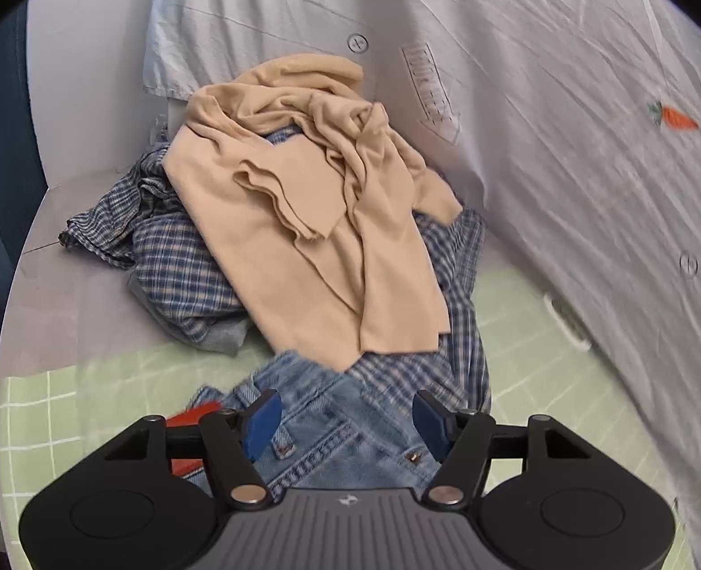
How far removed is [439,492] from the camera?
57 mm

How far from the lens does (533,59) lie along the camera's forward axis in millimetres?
297

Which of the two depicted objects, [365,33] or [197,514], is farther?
[365,33]

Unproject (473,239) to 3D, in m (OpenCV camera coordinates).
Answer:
(0.159, -0.061, 0.413)

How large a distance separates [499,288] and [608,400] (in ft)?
0.673

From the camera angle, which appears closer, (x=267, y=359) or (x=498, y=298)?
(x=267, y=359)

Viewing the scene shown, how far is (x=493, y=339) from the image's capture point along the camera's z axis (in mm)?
322

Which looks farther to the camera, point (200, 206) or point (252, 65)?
point (252, 65)

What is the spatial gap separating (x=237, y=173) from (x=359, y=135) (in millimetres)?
123

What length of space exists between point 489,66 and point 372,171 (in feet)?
0.781

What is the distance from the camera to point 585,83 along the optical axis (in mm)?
272

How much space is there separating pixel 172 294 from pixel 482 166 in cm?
39.4

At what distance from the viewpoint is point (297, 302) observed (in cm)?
24.9

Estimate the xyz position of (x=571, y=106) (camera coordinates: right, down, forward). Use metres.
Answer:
(0.264, -0.223, 0.297)

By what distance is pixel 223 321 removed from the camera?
0.240m

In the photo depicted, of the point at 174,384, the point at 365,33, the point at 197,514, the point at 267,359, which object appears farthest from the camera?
the point at 365,33

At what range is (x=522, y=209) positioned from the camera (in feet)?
1.286

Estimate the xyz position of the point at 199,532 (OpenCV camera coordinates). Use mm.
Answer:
(-27, 43, 42)

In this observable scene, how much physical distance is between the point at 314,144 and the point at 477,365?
250mm

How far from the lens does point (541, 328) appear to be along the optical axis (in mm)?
354

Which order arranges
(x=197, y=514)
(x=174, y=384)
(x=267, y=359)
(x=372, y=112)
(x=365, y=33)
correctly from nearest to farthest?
1. (x=197, y=514)
2. (x=174, y=384)
3. (x=267, y=359)
4. (x=372, y=112)
5. (x=365, y=33)

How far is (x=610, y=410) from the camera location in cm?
29.4

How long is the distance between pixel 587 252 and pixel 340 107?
0.329 m
